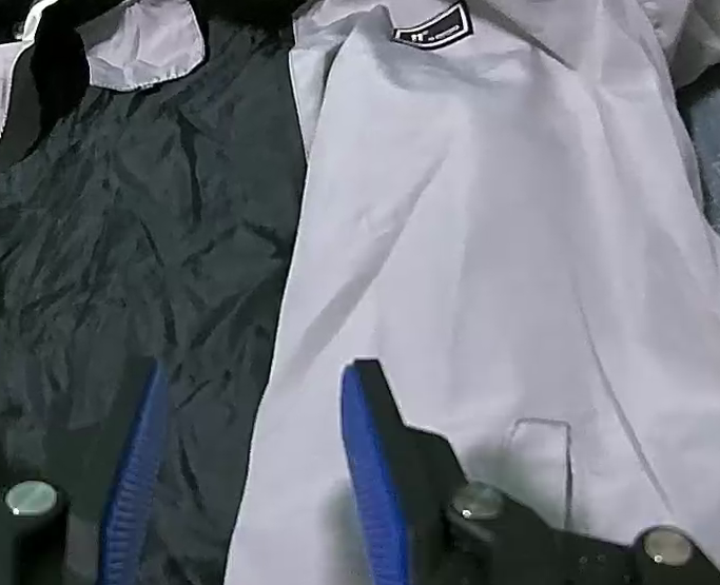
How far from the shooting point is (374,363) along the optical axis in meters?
0.119

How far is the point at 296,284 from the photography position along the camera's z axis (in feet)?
0.738

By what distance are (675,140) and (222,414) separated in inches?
7.06

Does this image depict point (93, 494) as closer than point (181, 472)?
Yes

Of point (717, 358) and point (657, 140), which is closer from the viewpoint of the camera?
point (717, 358)

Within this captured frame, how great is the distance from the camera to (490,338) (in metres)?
0.186

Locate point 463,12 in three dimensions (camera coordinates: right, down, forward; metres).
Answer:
(0.054, -0.134, 0.295)

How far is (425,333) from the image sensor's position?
194 mm

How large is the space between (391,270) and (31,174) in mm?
278

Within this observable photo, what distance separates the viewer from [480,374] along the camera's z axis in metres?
0.180

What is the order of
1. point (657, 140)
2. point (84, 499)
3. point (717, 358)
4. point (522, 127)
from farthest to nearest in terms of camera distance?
point (522, 127)
point (657, 140)
point (717, 358)
point (84, 499)

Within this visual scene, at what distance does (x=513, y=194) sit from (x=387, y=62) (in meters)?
0.094

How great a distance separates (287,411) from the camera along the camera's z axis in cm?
19.4

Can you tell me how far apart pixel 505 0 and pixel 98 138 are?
0.835 ft

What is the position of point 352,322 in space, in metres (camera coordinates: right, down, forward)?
(-0.002, 0.009, 0.207)

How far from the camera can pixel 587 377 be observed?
0.570 ft

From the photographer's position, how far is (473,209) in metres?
0.211

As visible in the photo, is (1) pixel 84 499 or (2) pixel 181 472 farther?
(2) pixel 181 472

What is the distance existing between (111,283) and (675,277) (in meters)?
0.237

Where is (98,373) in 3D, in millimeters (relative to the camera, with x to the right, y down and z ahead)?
(-108, 36, 257)

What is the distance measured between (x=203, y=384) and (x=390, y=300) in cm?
8.2

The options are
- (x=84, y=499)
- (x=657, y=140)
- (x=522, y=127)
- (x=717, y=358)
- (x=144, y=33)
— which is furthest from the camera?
(x=144, y=33)

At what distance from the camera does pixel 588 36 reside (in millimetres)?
222
